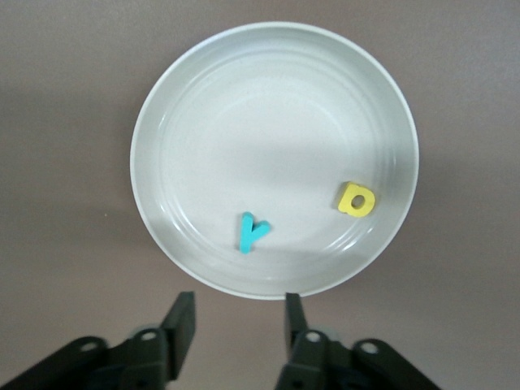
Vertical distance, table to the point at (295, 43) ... 1.7 cm
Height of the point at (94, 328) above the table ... 0.0 cm
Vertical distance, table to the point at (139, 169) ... 2.3 cm
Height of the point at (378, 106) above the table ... 1.6 cm
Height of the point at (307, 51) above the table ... 1.5 cm
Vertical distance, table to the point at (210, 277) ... 2.0 cm
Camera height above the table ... 23.5 cm
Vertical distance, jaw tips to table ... 10.2 cm
